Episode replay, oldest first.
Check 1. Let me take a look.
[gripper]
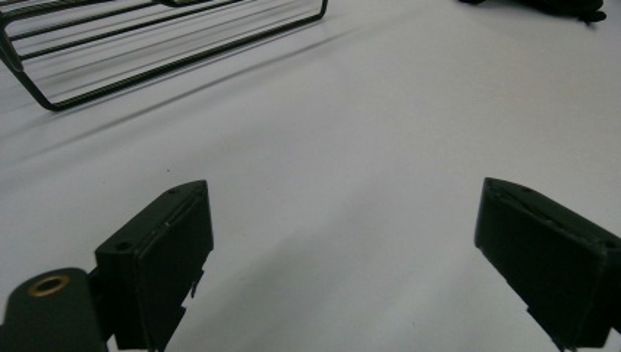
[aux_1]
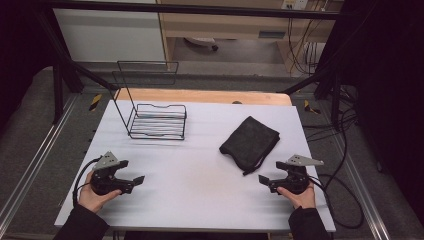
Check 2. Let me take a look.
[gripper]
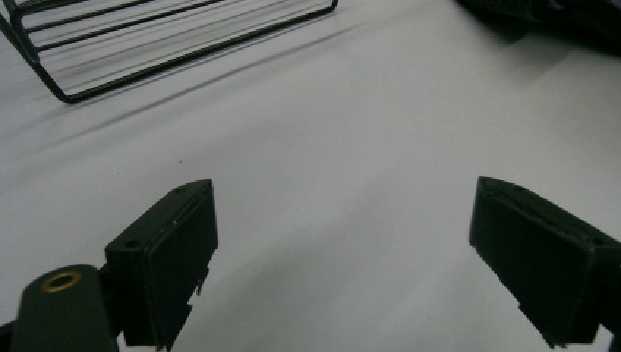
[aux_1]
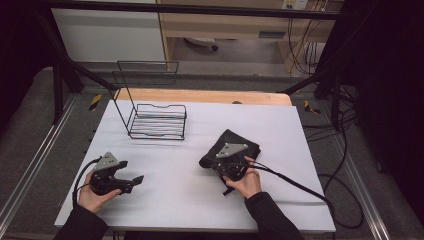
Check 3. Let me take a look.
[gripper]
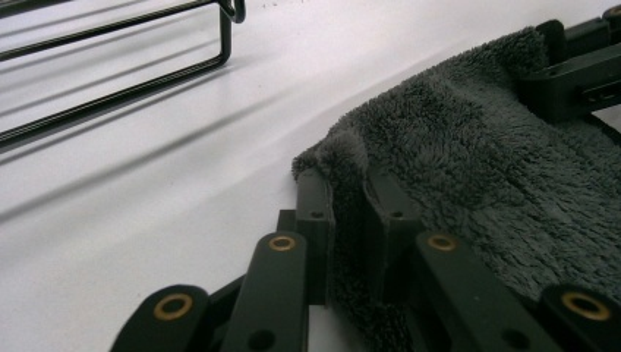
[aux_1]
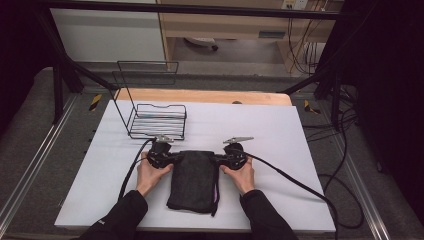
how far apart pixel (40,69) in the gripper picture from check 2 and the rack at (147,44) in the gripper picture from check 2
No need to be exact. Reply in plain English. From pixel (40,69) in the gripper picture from check 2 to the rack at (147,44) in the gripper picture from check 2 it is 7 cm.
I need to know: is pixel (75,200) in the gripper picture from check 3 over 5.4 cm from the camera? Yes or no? yes
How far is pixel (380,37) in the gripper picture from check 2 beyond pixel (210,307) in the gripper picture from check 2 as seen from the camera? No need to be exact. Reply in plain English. Along the optical axis, pixel (380,37) in the gripper picture from check 2 is offset behind pixel (210,307) in the gripper picture from check 2 by 11 cm.
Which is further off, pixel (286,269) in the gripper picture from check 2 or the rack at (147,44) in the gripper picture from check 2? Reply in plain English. Of the two, pixel (286,269) in the gripper picture from check 2 and the rack at (147,44) in the gripper picture from check 2, the farther is the rack at (147,44) in the gripper picture from check 2.
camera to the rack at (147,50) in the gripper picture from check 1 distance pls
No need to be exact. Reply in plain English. Looking through the camera, the rack at (147,50) in the gripper picture from check 1 is about 21 cm away.
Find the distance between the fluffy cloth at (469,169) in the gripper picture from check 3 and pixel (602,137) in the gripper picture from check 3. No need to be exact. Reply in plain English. A straight line from the fluffy cloth at (469,169) in the gripper picture from check 3 to pixel (602,137) in the gripper picture from check 3 would be 7 cm long.
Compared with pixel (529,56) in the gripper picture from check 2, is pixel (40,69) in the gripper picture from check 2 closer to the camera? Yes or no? yes
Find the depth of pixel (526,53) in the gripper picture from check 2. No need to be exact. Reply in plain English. Pixel (526,53) in the gripper picture from check 2 appears at a camera distance of 24 cm.
